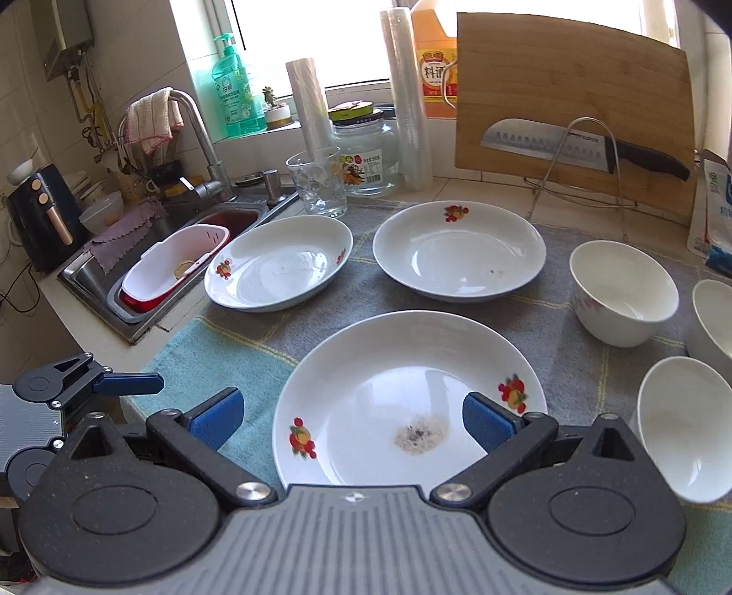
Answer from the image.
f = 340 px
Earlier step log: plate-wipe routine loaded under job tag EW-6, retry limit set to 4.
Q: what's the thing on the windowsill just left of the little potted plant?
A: It's a green pump bottle.
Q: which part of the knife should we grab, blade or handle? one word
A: Handle
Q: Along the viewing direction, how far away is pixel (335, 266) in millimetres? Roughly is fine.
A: approx. 371 millimeters
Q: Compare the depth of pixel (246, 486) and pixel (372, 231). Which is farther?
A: pixel (372, 231)
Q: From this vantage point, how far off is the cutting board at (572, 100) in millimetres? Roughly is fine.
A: approx. 300 millimeters
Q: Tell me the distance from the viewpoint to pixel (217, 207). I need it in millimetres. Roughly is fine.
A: approx. 652 millimeters
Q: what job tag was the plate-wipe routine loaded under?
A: job tag EW-6
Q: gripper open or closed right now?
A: open, jaws apart
